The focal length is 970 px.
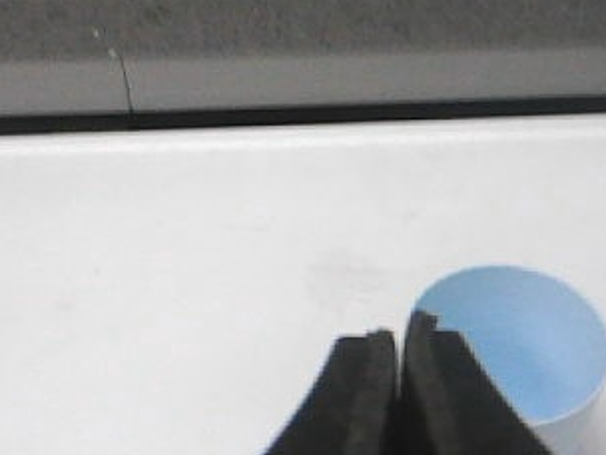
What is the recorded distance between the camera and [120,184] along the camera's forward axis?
553mm

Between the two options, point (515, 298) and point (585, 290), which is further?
point (585, 290)

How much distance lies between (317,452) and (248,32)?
466mm

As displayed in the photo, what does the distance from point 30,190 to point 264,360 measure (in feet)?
0.597

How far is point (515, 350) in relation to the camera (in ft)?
1.287

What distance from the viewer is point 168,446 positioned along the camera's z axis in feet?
1.388

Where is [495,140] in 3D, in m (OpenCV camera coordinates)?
(0.114, -0.051, 0.569)

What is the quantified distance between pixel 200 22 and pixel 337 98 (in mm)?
93

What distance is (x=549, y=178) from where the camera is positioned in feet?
1.772

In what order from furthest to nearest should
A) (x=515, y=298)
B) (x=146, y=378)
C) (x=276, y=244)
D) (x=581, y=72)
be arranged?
1. (x=581, y=72)
2. (x=276, y=244)
3. (x=146, y=378)
4. (x=515, y=298)

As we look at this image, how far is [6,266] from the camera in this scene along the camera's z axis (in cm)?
50.8

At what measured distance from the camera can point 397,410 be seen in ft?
0.382

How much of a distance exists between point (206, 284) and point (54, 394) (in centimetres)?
8.7

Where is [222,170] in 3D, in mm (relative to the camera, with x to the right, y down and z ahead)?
(-45, -32, 559)

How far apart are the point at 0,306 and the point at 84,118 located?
0.142 metres

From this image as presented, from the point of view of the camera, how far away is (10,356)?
18.26 inches

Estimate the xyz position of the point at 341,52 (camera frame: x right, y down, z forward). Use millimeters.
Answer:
(22, -99, 550)

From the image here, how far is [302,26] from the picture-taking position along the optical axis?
21.14 inches

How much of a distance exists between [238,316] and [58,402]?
0.087 meters

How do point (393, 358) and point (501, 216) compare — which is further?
point (501, 216)

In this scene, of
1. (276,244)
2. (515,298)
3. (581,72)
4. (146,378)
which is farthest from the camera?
(581,72)

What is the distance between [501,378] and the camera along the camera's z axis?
40.1cm
